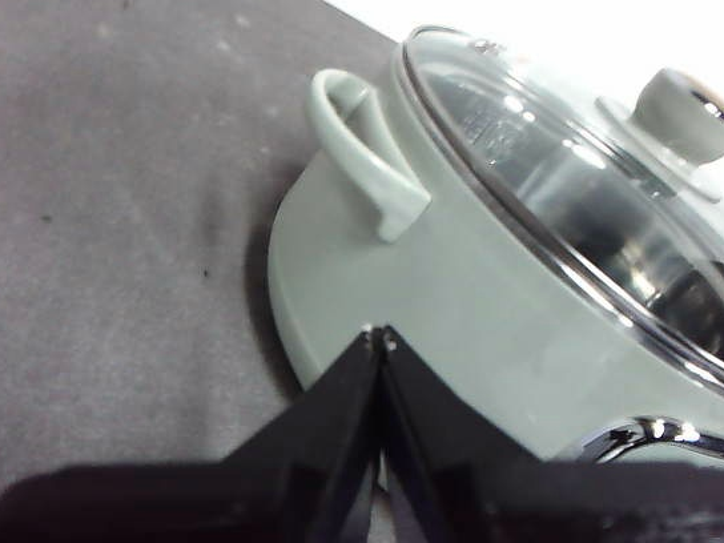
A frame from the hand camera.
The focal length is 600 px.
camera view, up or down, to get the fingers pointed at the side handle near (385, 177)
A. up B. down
A
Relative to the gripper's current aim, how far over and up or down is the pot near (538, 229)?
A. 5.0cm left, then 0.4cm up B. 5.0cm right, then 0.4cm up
B
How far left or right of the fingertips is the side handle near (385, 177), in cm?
0.2cm right.
